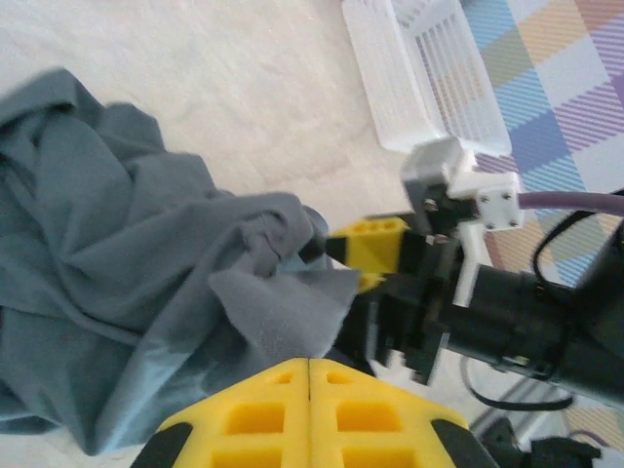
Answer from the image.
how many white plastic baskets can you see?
there's just one, near the top of the photo.
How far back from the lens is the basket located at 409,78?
498 mm
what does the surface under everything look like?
it's a pale, off-white surface, with a colourful checked pattern off to the right.
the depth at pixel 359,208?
515 mm
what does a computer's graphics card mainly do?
renders images for the display
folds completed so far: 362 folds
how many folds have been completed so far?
362 folds have been completed so far.
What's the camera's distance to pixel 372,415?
72 mm
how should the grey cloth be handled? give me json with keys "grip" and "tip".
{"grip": "pinch a loose edge or fold", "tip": "lift it slowly so it doesn't snag or drag other things along"}
